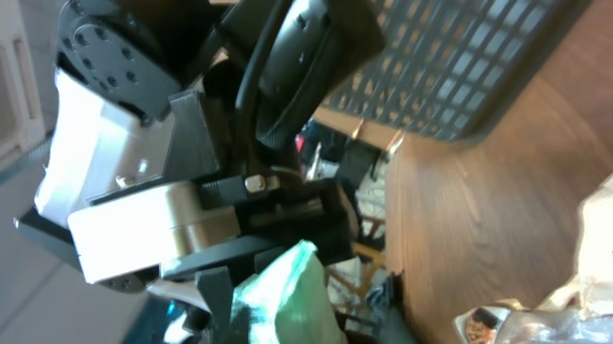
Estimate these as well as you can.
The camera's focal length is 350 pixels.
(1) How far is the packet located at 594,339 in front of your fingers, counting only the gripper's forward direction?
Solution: 9.8 cm
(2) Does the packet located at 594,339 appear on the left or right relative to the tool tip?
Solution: right
